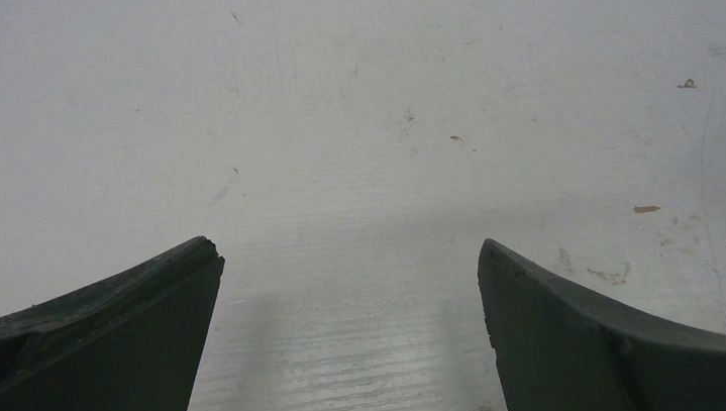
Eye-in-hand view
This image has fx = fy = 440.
Does the camera see the spot at <152, 107> from a shorter distance than the spot at <323, 235>? -> No.
what is distance of the spot at <306, 370> to the camera
I need it in m. -> 0.177 metres.
Need the closer of the spot at <175, 81> and the spot at <319, 312> to the camera. -> The spot at <319, 312>.
The spot at <497, 121> to the spot at <323, 235>, how far, in m? -> 0.112 metres.
What is the true 3D distance from the spot at <175, 81> to the spot at <152, 107>, in m? -> 0.021 metres.
Range to the spot at <497, 121>, in m? -> 0.234 metres.
What is the true 3D distance from the spot at <306, 370> to the spot at <535, 320>, in m? -> 0.105 metres.
How far back from the lens is the spot at <535, 320>, in m? -> 0.103 metres.
